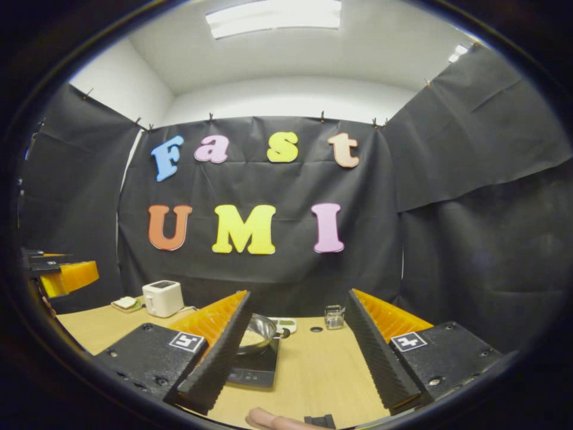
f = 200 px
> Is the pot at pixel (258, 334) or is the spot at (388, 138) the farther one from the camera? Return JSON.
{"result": "spot at (388, 138)"}
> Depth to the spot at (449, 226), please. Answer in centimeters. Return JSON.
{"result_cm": 59.4}
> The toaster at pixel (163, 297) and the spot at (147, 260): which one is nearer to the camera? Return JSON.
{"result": "toaster at pixel (163, 297)"}
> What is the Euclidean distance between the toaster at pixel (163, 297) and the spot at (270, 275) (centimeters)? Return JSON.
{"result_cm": 58.9}
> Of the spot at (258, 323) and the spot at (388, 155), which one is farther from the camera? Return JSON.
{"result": "spot at (388, 155)"}
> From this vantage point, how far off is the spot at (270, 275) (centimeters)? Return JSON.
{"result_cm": 100.2}
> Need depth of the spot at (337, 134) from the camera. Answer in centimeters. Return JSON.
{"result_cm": 125.8}
